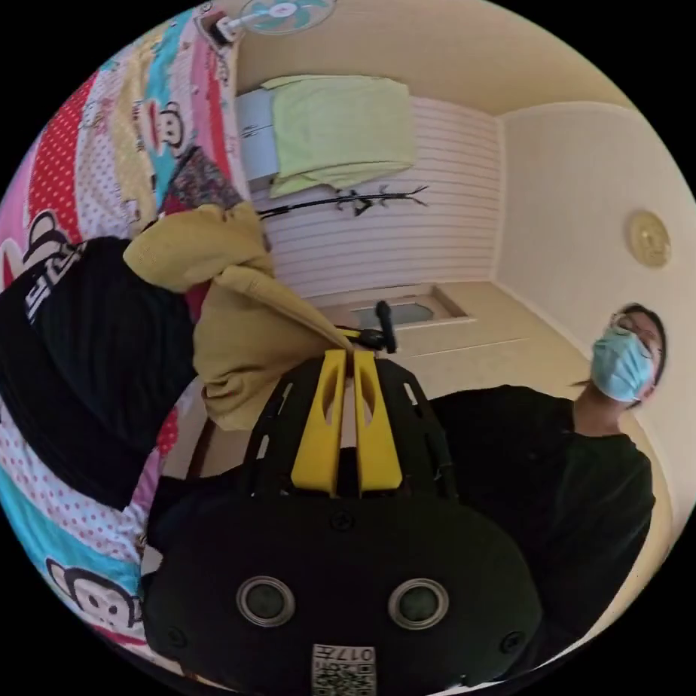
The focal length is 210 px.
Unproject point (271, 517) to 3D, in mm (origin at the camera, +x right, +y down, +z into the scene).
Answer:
(-21, 46, 45)

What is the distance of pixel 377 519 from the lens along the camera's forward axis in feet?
0.146

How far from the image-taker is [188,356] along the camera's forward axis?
1.023 feet

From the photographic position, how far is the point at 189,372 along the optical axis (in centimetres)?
31.7

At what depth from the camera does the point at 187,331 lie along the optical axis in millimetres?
307

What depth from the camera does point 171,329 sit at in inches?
10.82

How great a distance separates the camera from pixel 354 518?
0.046 m

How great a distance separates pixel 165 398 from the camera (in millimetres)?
261

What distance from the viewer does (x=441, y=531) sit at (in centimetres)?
4.0

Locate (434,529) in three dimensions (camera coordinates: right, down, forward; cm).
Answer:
(2.3, 4.8, 4.1)

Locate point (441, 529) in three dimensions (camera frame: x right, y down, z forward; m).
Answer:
(0.025, 0.048, 0.040)

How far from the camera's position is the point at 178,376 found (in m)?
0.291
